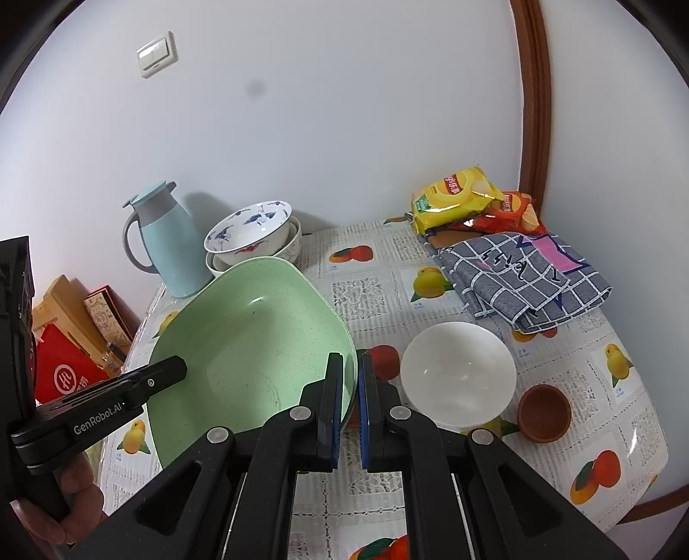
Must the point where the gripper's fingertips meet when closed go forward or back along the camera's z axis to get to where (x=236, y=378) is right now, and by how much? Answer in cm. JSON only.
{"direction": "forward", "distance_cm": 1.9}

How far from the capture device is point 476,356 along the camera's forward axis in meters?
0.276

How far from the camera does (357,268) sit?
0.467m

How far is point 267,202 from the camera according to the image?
516 millimetres

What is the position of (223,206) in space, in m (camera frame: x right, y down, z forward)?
(-0.287, -0.196, 0.527)

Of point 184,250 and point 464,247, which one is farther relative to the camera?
point 184,250

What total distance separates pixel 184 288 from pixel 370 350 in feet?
1.351

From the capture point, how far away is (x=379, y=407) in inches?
3.19

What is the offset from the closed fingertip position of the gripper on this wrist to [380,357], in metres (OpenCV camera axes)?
(0.037, 0.045, 0.201)

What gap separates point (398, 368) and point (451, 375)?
0.219ft

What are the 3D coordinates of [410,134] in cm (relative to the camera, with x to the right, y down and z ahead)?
(12.6, -33.6, 47.8)

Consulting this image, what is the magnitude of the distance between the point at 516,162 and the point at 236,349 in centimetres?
72.8

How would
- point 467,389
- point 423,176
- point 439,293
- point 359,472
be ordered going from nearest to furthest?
point 359,472 < point 467,389 < point 439,293 < point 423,176

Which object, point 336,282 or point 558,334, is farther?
point 336,282

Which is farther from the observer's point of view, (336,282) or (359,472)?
(336,282)

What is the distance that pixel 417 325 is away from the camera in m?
0.361

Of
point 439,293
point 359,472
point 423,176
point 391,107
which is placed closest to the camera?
point 359,472

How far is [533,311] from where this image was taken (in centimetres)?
30.9

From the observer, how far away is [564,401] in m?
0.209

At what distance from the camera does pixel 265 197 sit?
533mm

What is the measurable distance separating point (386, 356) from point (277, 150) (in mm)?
444

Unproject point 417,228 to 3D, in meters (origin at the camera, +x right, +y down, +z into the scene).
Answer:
(0.127, -0.123, 0.480)

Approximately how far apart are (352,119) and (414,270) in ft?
1.073

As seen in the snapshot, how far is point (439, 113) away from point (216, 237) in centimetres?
53.5

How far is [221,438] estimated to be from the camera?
6.2 centimetres

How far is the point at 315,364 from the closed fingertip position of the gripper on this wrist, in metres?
0.024

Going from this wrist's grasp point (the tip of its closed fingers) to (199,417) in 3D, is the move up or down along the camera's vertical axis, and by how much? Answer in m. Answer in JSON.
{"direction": "down", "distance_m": 0.042}
